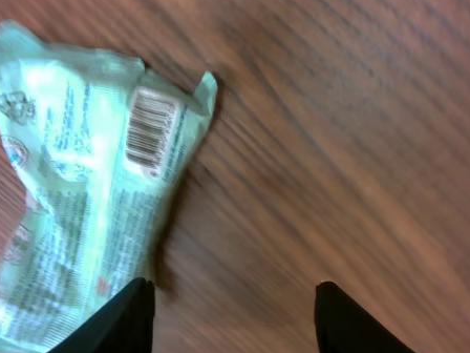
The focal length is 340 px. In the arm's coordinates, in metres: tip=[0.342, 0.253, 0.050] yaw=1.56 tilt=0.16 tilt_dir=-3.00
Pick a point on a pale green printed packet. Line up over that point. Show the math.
Pale green printed packet: pixel (102, 127)
Going straight down, the gripper lands at: (246, 218)
Error right in the picture ≈ -0.049 m
Error up in the picture ≈ 0.042 m
Picture right, in the arm's axes = (cos(yaw), sin(yaw)) = (cos(1.56), sin(1.56)) = (0.011, 1.000)
Picture up, in the arm's axes = (-sin(yaw), cos(yaw)) = (-1.000, 0.011)
Move = error right · picture right + error up · picture up = -0.049 · (0.011, 1.000) + 0.042 · (-1.000, 0.011) = (-0.043, -0.049) m
New position = tip + move = (0.342, 0.253) + (-0.043, -0.049) = (0.299, 0.204) m
Distance to move = √((-0.043)² + (-0.049)²) = 0.065 m
Already lined up (within 0.02 m)? 0.065 ≥ 0.02, so no
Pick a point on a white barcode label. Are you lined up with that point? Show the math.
White barcode label: pixel (155, 109)
Going straight down, the gripper lands at: (246, 218)
Error right in the picture ≈ -0.031 m
Error up in the picture ≈ 0.049 m
Picture right, in the arm's axes = (cos(yaw), sin(yaw)) = (cos(1.56), sin(1.56)) = (0.011, 1.000)
Picture up, in the arm's axes = (-sin(yaw), cos(yaw)) = (-1.000, 0.011)
Move = error right · picture right + error up · picture up = -0.031 · (0.011, 1.000) + 0.049 · (-1.000, 0.011) = (-0.049, -0.030) m
New position = tip + move = (0.342, 0.253) + (-0.049, -0.030) = (0.293, 0.223) m
Distance to move = √((-0.049)² + (-0.030)²) = 0.057 m
Lined up (within 0.02 m)? 0.057 ≥ 0.02, so no
